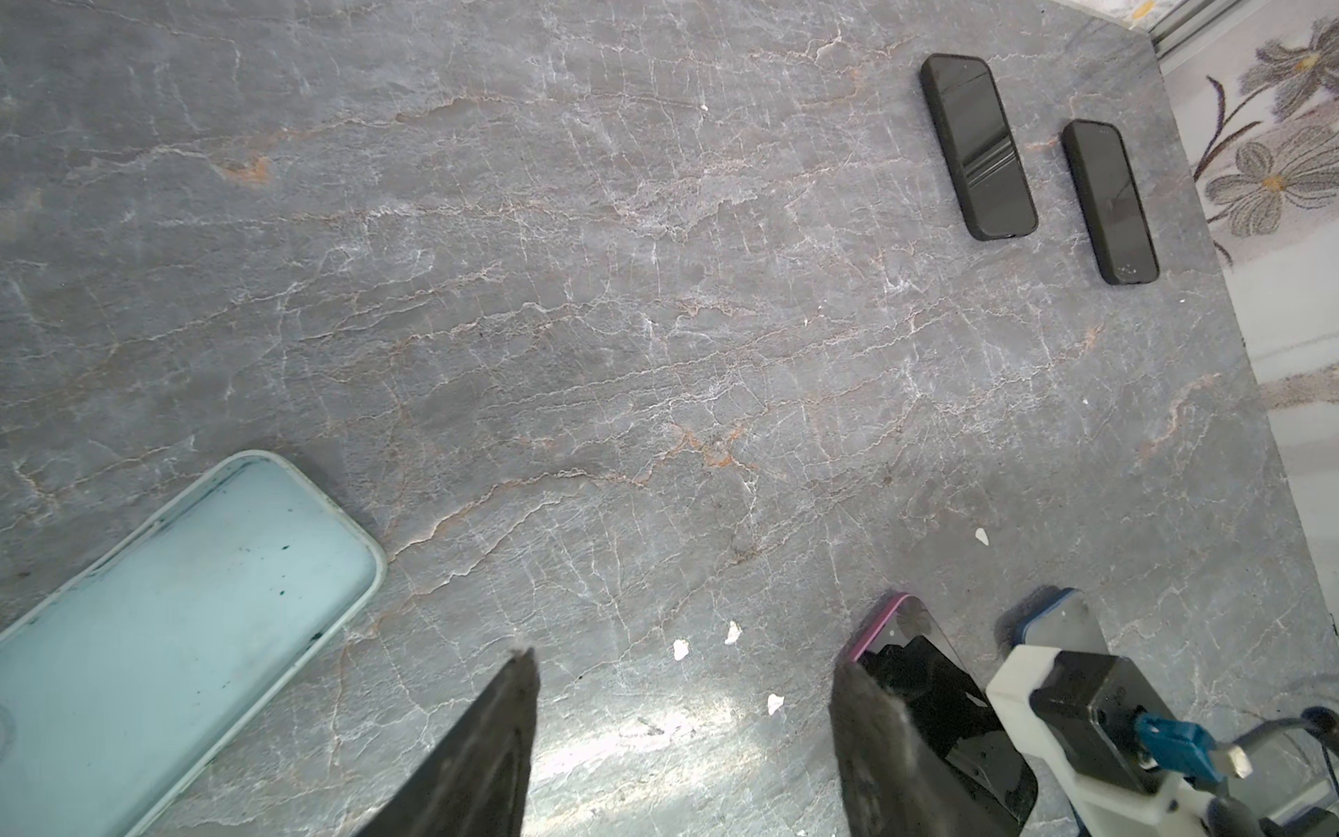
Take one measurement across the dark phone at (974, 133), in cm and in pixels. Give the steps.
Actual span: about 15.2 cm
Endpoints: (949, 54), (1007, 237)
Span in the image = sqrt((1007 - 949)^2 + (237 - 54)^2) = 192 px
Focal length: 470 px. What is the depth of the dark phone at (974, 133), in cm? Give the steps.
Depth = focal length * actual span / span in the image = 470 * 15.2 / 192 = 37.2 cm
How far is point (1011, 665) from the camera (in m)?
0.197
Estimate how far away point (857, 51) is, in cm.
36.5
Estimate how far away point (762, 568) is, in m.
0.259
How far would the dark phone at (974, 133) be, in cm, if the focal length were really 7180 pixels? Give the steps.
Depth = focal length * actual span / span in the image = 7180 * 15.2 / 192 = 568.4 cm
